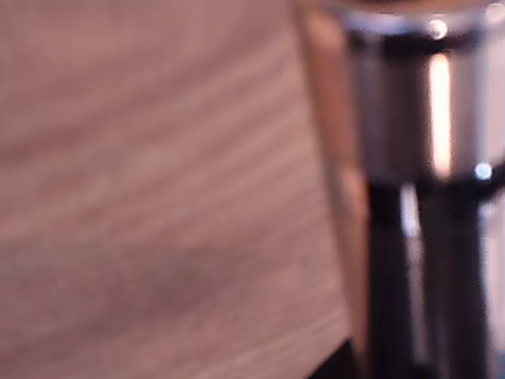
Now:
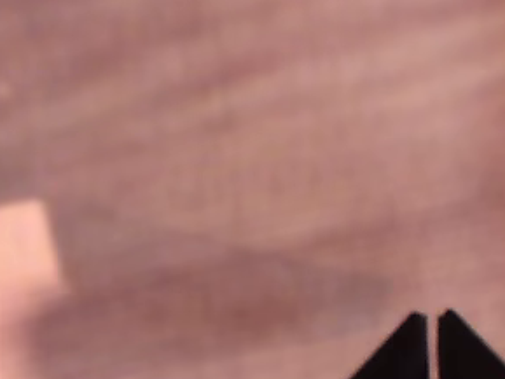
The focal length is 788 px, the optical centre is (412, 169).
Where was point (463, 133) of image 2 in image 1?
[107, 245]
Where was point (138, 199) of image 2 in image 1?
out of view
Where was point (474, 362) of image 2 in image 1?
on the gripper
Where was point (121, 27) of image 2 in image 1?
out of view
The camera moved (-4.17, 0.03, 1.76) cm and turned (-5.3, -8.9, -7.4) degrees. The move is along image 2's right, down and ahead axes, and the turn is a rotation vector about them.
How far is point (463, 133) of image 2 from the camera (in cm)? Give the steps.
In image 1: (107, 245)
Lens distortion: small
Corrected for the turn = (107, 245) rotated by (5.3, 8.9, 7.4) degrees = (239, 140)
Shift in x = 239 - 463 = -224 px
Pixels from centre = 239 - 412 = -173 px
Depth = (focal length * move right - pixels from centre * move ahead) / shift = (788 * (-4.17) - (-173) * 1.76) / (-224) = (-3285.96 - (-304.48)) / (-224) = -2981.48 / (-224) = 13.3 cm
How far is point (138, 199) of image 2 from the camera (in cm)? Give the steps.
In image 1: out of view, so can't triangulate
Depth ~ 12.9 cm
